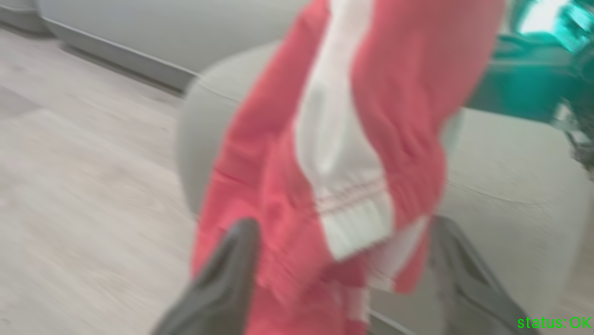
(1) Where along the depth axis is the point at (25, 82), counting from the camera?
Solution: 1433 millimeters
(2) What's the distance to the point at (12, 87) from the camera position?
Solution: 1406 millimeters
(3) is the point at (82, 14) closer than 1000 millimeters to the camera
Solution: Nope
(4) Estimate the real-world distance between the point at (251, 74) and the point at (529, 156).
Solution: 386 millimeters
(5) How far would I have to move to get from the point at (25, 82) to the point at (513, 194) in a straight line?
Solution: 1495 millimeters
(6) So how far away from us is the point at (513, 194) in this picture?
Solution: 425 millimeters
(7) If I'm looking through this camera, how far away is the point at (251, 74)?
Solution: 622 millimeters
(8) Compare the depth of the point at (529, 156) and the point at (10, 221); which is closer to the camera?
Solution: The point at (529, 156)
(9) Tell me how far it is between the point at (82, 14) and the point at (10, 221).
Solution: 864 millimeters
